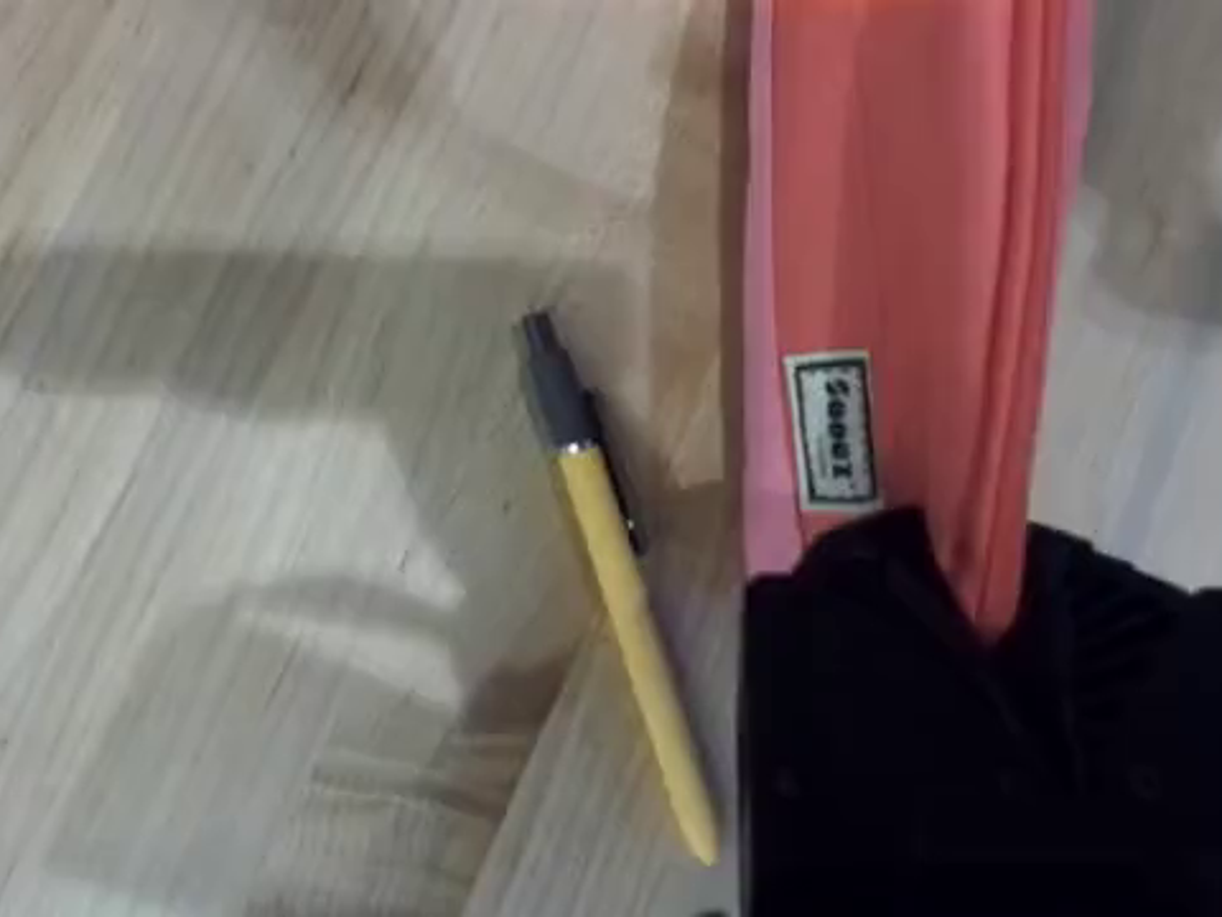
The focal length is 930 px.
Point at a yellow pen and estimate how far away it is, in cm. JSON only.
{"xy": [614, 584], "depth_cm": 22.7}
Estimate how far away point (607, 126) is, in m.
0.230
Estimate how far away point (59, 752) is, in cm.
19.2
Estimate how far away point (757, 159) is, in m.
0.227
